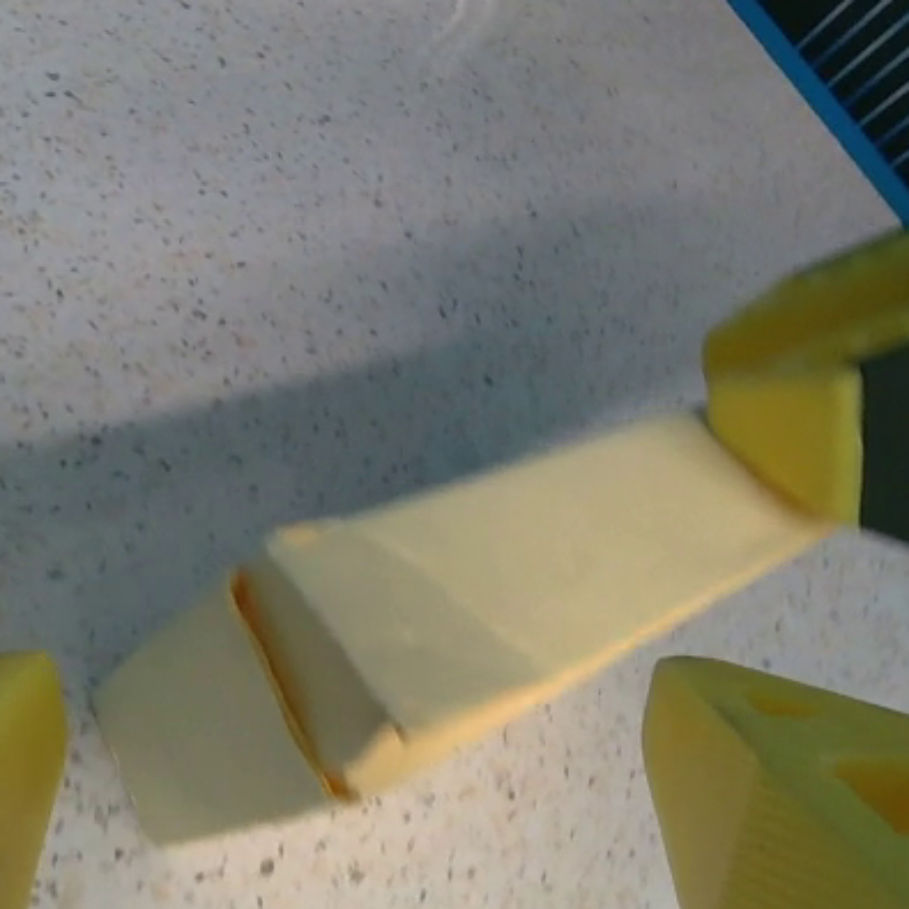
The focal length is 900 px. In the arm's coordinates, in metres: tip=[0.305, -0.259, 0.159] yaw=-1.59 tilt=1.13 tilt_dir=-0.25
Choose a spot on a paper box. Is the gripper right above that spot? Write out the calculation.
Paper box: at (523, 569)
Going straight down, the gripper lands at: (68, 851)
Gap right in the picture ≈ 0.052 m
Gap up in the picture ≈ 0.038 m
Picture right, in the arm's axes = (cos(yaw), sin(yaw)) = (cos(-1.59), sin(-1.59)) = (-0.019, -1.000)
Picture up, in the arm's axes = (-sin(yaw), cos(yaw)) = (1.000, -0.019)
Move = gap right · picture right + gap up · picture up = 0.052 · (-0.019, -1.000) + 0.038 · (1.000, -0.019) = (0.037, -0.053) m
New position = tip + move = (0.305, -0.259) + (0.037, -0.053) = (0.342, -0.312) m
Length of the move = √(0.037² + (-0.053)²) = 0.065 m
Lined up (within 0.02 m)? 0.065 ≥ 0.02, so no
